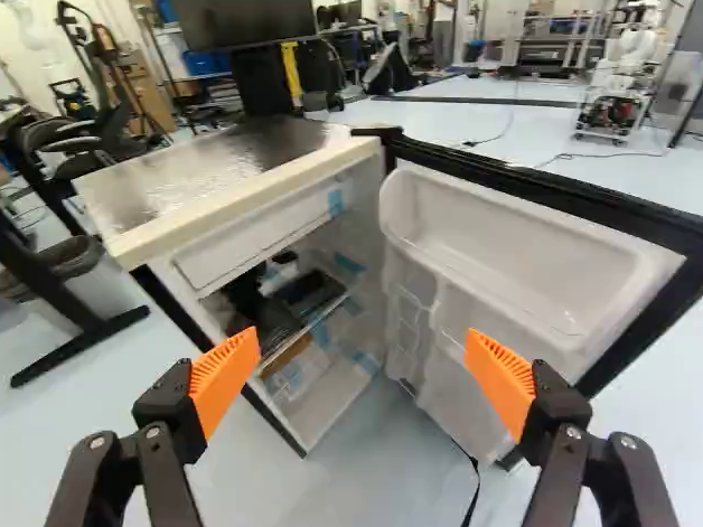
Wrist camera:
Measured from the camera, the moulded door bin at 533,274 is 37.9 cm away.
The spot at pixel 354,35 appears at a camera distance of 516.6 cm.
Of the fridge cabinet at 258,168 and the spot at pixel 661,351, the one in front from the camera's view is the fridge cabinet at 258,168.
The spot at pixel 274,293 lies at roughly 81.7 cm from the camera.
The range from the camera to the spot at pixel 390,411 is 84.8 cm.
